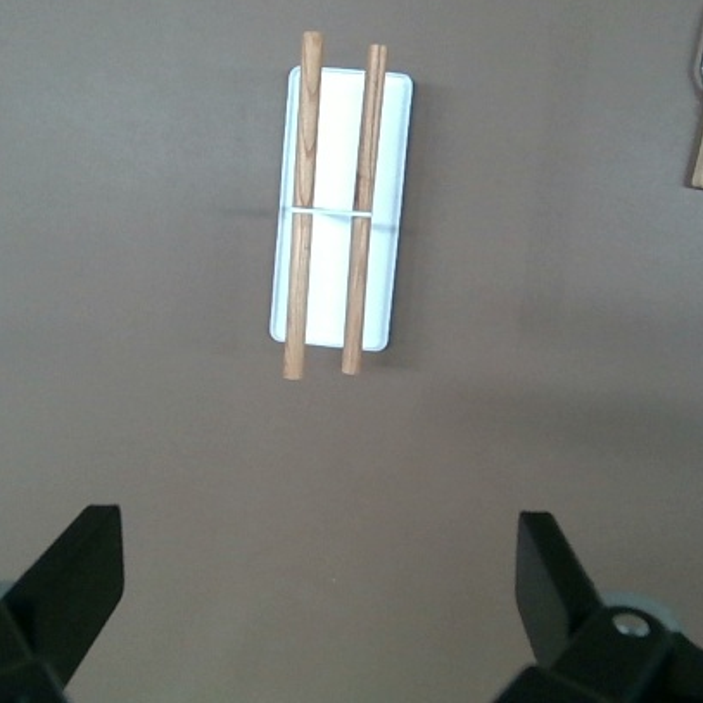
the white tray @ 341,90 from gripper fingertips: 45 cm.
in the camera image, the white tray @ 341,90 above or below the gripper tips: Above.
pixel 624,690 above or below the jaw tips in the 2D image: Below.
